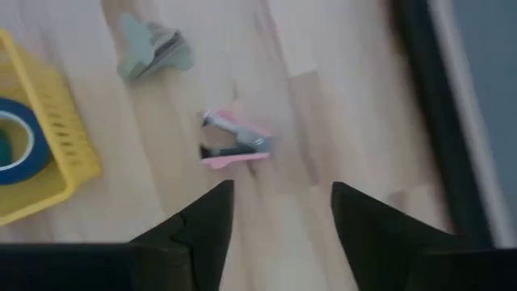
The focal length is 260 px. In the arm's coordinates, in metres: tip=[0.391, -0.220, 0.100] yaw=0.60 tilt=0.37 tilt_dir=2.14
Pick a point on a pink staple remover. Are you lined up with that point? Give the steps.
Pink staple remover: pixel (255, 143)
Going straight down, the gripper lands at: (270, 170)
Error right in the picture ≈ -0.013 m
Error up in the picture ≈ 0.022 m
Picture right, in the arm's axes = (cos(yaw), sin(yaw)) = (cos(0.60), sin(0.60)) = (0.825, 0.565)
Picture up, in the arm's axes = (-sin(yaw), cos(yaw)) = (-0.565, 0.825)
Move = error right × picture right + error up × picture up = -0.013 × (0.825, 0.565) + 0.022 × (-0.565, 0.825) = (-0.023, 0.011) m
Goal = tip + move = (0.391, -0.220) + (-0.023, 0.011) = (0.368, -0.209) m
Distance to move = √((-0.023)² + 0.011²) = 0.025 m
Lined up (within 0.02 m)? 0.025 ≥ 0.02, so no
